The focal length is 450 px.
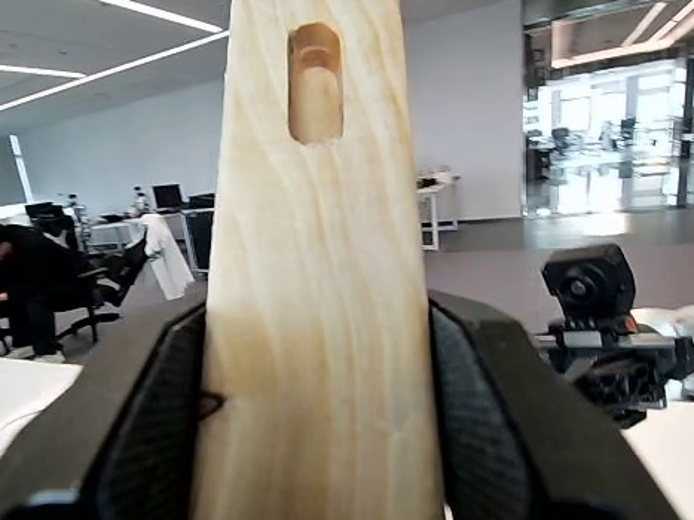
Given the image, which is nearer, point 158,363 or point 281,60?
point 158,363

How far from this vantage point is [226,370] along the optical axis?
0.248 ft

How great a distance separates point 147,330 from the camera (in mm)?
71

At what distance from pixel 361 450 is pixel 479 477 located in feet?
0.060

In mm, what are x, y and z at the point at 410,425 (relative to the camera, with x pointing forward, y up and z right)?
(75, -28, 11)

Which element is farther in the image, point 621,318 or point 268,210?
point 621,318

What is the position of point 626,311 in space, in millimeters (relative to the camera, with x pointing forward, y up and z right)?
(298, -33, 175)

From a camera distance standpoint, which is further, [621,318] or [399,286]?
[621,318]

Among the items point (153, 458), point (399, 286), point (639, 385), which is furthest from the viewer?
point (639, 385)

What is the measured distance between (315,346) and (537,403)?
0.115ft

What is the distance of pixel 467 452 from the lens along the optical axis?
69 mm

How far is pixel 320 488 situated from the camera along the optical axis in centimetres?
7.1

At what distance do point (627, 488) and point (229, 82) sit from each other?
9.3 centimetres

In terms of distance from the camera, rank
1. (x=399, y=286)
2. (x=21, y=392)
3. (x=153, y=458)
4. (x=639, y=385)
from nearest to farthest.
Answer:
(x=153, y=458)
(x=399, y=286)
(x=639, y=385)
(x=21, y=392)

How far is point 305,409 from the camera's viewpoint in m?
0.074

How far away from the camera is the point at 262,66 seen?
94mm

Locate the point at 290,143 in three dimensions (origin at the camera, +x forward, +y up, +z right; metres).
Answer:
(0.089, 0.023, -0.011)

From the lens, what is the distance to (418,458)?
0.242 feet

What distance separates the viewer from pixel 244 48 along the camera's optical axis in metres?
0.095

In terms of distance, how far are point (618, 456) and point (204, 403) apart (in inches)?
2.33

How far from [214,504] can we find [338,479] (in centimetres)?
2.0

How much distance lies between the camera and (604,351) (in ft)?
0.893
